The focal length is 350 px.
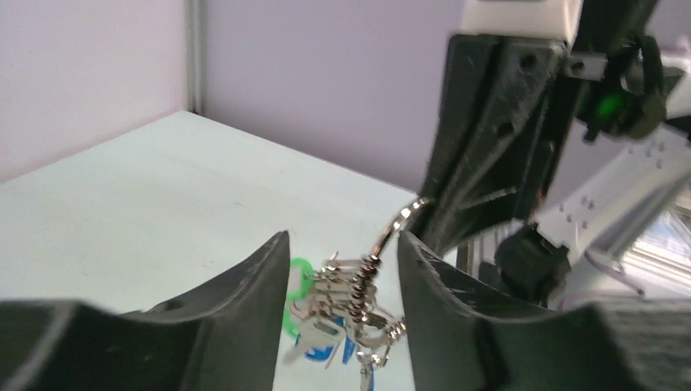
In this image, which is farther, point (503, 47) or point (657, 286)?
point (657, 286)

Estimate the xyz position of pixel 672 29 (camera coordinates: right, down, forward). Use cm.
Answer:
(51.3, -26.3, 55.1)

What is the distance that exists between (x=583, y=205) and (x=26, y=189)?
0.792 m

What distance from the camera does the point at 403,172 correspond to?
2.689ft

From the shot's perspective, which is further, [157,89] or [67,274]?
[157,89]

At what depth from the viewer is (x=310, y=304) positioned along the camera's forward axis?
0.559 ft

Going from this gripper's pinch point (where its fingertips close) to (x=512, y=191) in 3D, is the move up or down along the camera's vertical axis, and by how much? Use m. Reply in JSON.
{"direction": "up", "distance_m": 0.022}

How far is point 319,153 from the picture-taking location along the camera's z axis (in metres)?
0.866

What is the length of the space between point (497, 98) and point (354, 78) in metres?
0.617

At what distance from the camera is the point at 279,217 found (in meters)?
0.607

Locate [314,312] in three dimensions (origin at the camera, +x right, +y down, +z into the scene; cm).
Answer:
(-1.6, 5.6, 17.0)

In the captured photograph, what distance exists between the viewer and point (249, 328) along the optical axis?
0.270 ft

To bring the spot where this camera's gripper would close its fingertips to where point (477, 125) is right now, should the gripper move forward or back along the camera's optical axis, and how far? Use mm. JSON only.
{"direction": "forward", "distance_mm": 31}

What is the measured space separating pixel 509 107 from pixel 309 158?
64.2 centimetres

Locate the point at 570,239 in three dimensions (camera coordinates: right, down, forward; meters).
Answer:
(0.277, 0.053, 0.432)

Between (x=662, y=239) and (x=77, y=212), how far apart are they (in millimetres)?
1205

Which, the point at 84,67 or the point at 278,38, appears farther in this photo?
the point at 278,38

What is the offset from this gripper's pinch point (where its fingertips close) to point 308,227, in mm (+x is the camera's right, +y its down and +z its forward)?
(-66, 35, 451)

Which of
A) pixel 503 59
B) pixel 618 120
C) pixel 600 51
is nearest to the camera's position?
pixel 503 59

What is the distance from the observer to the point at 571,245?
0.431m

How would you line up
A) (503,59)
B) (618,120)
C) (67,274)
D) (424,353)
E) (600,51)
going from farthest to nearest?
(67,274), (618,120), (600,51), (503,59), (424,353)

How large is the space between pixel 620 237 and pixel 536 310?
841 mm

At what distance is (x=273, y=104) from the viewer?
2.760ft

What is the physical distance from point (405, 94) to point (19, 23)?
0.630 meters

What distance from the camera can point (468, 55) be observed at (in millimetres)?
182

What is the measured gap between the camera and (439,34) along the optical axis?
0.661m

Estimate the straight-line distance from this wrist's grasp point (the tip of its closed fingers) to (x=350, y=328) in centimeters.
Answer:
4.4
